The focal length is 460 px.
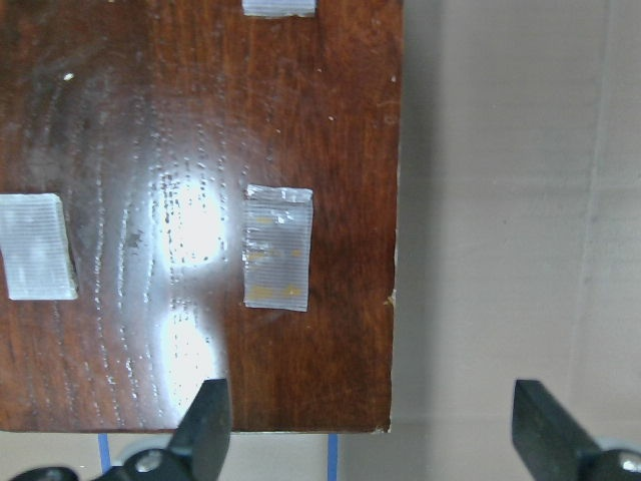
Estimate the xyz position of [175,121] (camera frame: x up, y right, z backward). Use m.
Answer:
(0.055, -0.068, -0.213)

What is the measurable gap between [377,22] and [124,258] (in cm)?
16.0

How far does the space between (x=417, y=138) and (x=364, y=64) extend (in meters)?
0.21

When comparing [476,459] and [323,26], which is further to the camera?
[476,459]

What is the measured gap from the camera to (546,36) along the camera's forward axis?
394 millimetres

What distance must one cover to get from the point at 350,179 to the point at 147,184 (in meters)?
0.10

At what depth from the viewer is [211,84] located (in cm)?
21.0

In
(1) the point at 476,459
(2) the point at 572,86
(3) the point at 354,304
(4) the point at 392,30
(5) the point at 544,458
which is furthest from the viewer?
(1) the point at 476,459

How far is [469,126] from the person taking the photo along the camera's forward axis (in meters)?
0.41

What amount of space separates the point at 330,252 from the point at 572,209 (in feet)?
1.00

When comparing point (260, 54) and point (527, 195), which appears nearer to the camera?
point (260, 54)

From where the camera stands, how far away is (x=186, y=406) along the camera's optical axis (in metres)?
0.24

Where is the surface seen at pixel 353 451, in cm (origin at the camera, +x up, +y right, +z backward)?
(-21.3, 3.0, -47.3)

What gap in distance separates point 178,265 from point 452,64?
29.9cm

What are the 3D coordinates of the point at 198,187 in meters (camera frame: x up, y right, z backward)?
(0.026, -0.059, -0.219)

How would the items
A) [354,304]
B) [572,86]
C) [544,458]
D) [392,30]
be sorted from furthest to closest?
[572,86] > [354,304] > [392,30] > [544,458]

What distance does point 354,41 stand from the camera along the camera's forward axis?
20.5cm

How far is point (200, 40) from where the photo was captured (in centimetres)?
20.6

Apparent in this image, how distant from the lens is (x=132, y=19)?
0.20 metres

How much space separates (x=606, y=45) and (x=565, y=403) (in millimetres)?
340

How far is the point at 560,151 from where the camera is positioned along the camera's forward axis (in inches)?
16.32

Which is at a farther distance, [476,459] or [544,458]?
[476,459]

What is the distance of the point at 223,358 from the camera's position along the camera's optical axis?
0.24m
